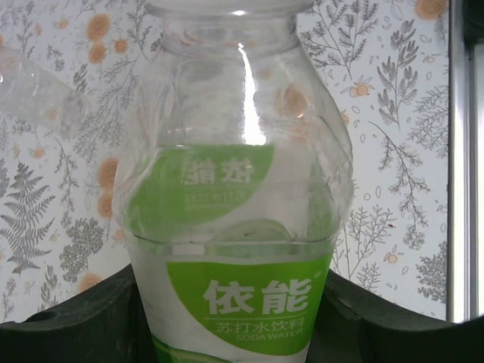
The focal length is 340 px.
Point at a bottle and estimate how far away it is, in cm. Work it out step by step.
Location: (5, 80)
Edges: (2, 110), (27, 59)
Size in the image = sqrt((27 - 2)^2 + (110 - 59)^2) = 57 px
Real size ≈ 6.2 cm
Depth = focal length * real size / size in the image = 340 * 6.2 / 57 = 37.0 cm
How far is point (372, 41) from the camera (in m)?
0.350
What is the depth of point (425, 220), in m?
0.312
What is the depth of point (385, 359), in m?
0.064
